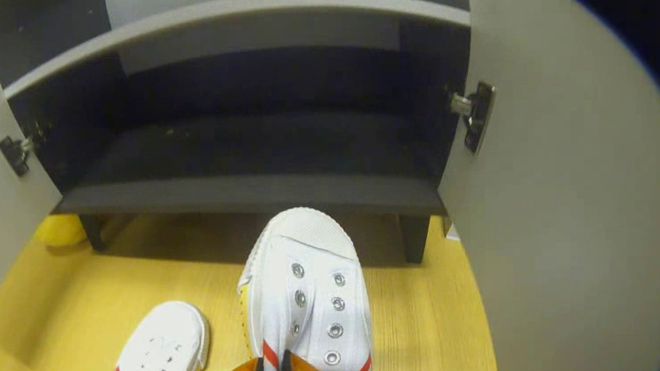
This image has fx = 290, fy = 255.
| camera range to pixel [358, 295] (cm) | 15.6 |
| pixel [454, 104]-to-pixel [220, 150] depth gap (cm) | 12.8 |
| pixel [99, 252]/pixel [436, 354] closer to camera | pixel [436, 354] |
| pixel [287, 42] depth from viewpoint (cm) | 38.6 |
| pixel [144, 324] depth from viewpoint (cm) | 19.5 |
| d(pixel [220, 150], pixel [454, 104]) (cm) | 25.6 |
